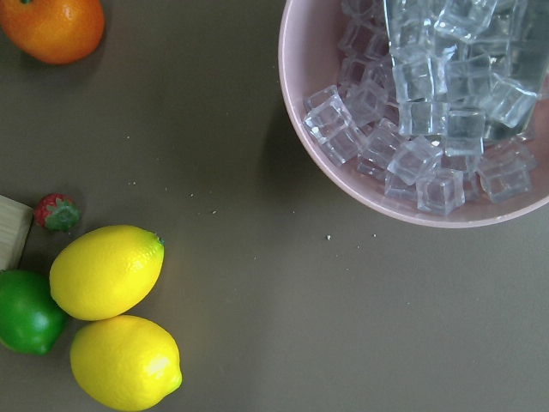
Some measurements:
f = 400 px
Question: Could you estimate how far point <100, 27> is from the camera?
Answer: Approximately 326 millimeters.

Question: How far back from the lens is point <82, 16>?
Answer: Point <82, 16> sits about 302 millimeters away.

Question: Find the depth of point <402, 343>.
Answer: 328 millimeters.

